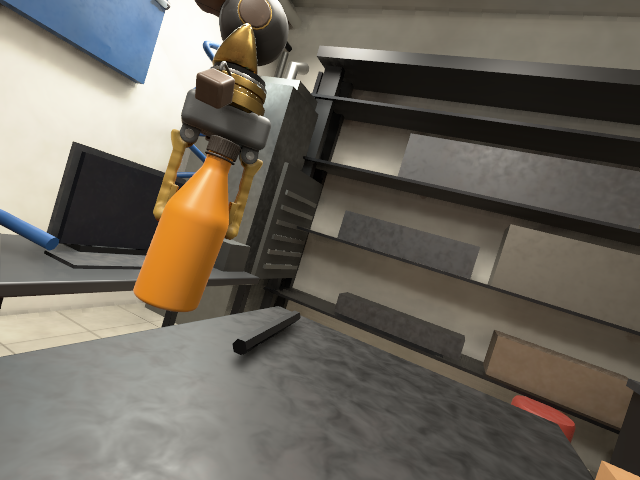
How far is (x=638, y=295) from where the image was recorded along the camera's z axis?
2331 mm

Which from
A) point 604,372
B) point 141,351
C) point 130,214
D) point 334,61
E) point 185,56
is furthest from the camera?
point 334,61

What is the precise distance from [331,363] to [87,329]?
2.282m

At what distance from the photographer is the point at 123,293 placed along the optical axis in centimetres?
305.5

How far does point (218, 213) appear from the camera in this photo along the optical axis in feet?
1.142

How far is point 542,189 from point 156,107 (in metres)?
3.091

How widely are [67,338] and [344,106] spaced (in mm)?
2883

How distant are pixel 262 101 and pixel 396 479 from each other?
55.6cm

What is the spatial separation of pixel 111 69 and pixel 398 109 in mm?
2224

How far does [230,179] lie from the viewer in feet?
9.683

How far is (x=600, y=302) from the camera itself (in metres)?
2.404

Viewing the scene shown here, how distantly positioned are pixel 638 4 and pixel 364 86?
7.230ft

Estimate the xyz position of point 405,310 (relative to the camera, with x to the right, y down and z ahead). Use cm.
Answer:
(80.7, 66.5, 326.9)

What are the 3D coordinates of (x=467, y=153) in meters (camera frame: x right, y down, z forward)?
(1.198, -0.702, 2.813)

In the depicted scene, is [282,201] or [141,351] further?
[282,201]

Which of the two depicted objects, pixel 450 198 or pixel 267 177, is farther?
pixel 450 198

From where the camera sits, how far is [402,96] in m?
3.465

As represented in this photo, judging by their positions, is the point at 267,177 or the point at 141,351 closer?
the point at 141,351

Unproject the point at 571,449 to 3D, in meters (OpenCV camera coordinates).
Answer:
(0.599, 0.499, 0.826)

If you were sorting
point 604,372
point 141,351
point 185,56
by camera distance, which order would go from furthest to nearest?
point 185,56, point 604,372, point 141,351

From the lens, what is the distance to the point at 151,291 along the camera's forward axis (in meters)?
0.333

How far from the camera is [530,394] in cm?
244.6

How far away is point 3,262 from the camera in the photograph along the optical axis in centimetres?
118.7
